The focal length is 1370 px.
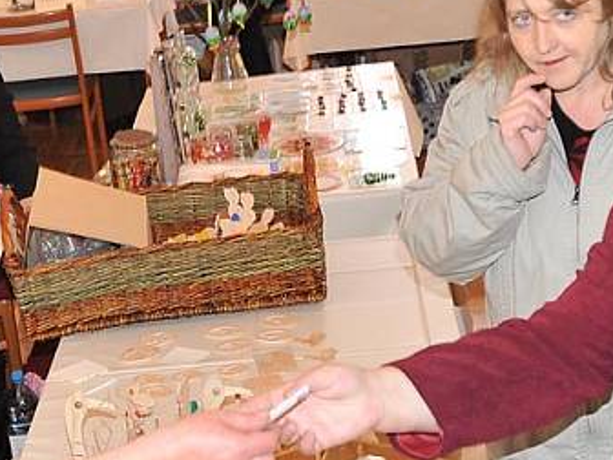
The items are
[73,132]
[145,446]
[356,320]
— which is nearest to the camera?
[145,446]

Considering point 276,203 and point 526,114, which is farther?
point 276,203

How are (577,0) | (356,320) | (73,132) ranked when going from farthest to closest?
1. (73,132)
2. (356,320)
3. (577,0)

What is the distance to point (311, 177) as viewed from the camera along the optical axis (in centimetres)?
310

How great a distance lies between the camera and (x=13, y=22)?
19.0 ft

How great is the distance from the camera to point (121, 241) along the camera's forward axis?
2994 mm

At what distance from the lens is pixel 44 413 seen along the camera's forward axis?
8.76ft

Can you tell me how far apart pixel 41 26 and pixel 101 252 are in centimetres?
313

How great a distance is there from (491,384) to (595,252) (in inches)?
9.0

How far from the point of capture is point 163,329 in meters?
2.98

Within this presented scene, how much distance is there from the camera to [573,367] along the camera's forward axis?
1909 millimetres

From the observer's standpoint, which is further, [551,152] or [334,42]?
[334,42]

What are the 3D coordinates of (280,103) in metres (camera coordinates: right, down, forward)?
(-0.09, -0.42, 4.59)

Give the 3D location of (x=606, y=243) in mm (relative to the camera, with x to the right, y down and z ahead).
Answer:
(404, 19, 1908)

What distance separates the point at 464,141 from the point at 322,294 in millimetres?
618

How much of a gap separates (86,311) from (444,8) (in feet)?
11.4

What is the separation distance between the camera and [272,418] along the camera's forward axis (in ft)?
6.20

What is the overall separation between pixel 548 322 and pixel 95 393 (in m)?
1.11

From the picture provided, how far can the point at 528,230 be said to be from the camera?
241cm

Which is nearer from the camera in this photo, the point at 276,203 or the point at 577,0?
the point at 577,0

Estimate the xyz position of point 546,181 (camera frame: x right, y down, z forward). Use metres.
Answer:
(0.40, -0.08, 2.36)

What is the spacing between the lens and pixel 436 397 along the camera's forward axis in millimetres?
1916

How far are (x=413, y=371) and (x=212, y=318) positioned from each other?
113 cm
